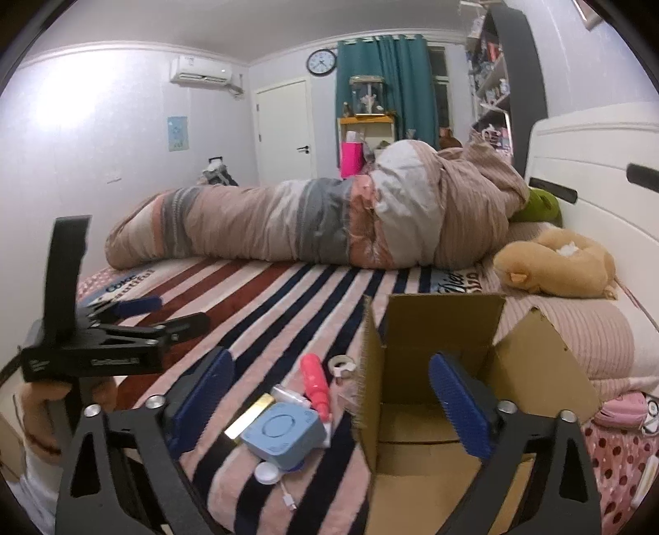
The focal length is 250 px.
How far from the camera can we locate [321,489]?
0.696 ft

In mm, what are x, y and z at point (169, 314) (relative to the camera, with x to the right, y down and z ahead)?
(-396, 84, 538)

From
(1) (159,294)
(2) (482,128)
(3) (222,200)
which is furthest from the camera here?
(2) (482,128)

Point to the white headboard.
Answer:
(597, 173)

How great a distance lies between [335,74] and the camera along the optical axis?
2.395 meters

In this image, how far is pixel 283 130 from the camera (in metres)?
2.996

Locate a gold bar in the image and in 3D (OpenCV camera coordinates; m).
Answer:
(249, 418), at (-0.109, 0.189, 0.301)

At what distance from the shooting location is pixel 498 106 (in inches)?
44.42

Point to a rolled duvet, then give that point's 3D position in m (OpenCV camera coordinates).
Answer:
[313, 222], at (-0.042, -0.160, 0.688)

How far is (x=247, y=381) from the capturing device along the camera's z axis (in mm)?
368

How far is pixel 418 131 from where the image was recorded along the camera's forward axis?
2.343 m

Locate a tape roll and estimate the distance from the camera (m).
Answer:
(342, 364), 0.397 m

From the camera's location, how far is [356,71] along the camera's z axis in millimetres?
2229

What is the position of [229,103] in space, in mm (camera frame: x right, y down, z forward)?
(-1319, -2357, 2577)

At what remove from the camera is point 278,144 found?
3.115m

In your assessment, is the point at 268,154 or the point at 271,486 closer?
the point at 271,486

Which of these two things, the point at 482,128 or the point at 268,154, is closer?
the point at 482,128

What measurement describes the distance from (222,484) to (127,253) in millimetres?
956

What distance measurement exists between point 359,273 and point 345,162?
2254 millimetres

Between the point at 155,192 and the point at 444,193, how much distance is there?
259.5 cm

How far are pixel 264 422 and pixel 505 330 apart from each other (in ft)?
1.305

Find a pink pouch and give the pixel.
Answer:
(622,412)

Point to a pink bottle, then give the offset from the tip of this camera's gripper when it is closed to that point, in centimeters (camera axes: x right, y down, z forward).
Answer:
[315, 383], offset (-1.9, 10.4, 20.0)
